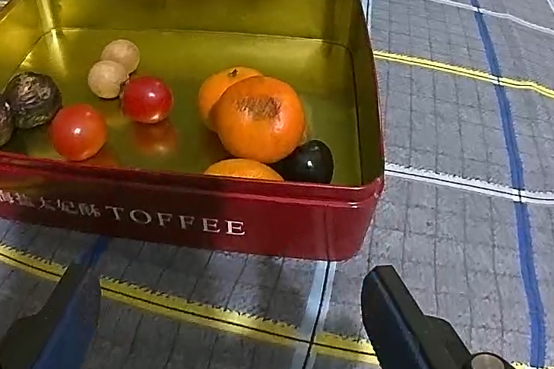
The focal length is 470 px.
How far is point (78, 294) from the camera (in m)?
0.099
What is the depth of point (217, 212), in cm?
19.1
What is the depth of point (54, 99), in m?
0.268
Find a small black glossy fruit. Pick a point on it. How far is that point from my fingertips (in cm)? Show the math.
Where the fingertips would meet: at (234, 279), depth: about 12.9 cm
Small black glossy fruit: at (306, 162), depth: about 21.9 cm
Ahead = object depth - fingertip depth = 21.9 - 12.9 = 9.0 cm
Right of the fingertips: about 3.5 cm
Down from the fingertips: about -3.1 cm
Distance = sqrt(ahead^2 + right^2 + down^2) = sqrt(9.0^2 + 3.5^2 + (-3.1)^2) = 10.1 cm
